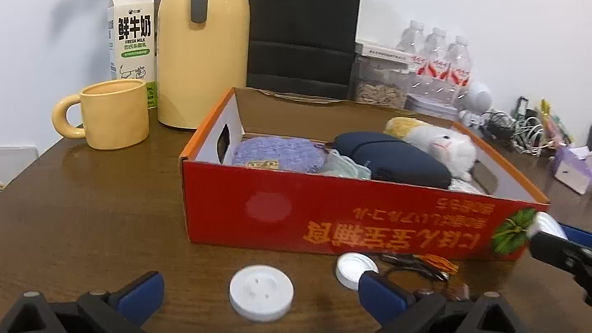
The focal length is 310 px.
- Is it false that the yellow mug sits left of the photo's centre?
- No
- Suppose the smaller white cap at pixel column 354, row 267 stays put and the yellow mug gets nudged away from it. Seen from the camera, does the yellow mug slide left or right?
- Left
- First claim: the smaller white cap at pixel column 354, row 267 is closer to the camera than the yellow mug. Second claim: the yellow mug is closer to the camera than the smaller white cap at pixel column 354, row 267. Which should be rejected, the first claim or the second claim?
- The second claim
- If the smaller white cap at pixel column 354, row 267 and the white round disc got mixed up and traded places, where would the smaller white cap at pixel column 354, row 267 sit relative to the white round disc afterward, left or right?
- Left
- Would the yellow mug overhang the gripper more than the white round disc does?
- Yes
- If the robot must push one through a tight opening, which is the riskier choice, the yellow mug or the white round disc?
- The yellow mug
